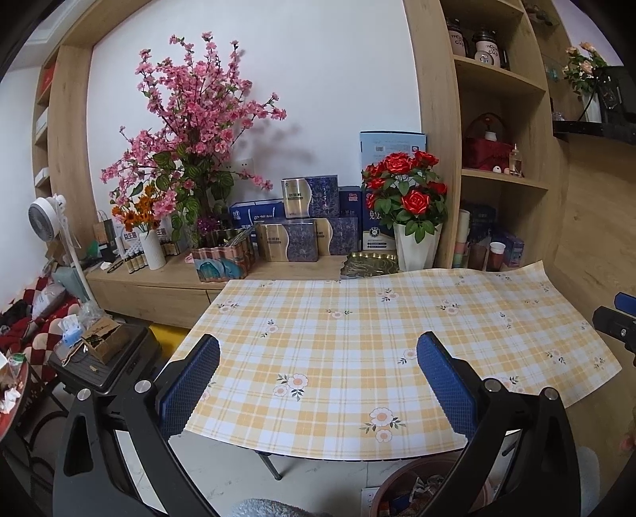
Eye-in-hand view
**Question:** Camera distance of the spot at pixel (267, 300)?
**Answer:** Around 70.0 cm.

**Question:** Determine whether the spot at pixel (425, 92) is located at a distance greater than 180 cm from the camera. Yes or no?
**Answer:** No.

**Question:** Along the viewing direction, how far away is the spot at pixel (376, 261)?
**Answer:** Around 95.1 cm.

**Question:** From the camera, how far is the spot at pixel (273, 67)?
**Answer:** Around 83.1 cm.

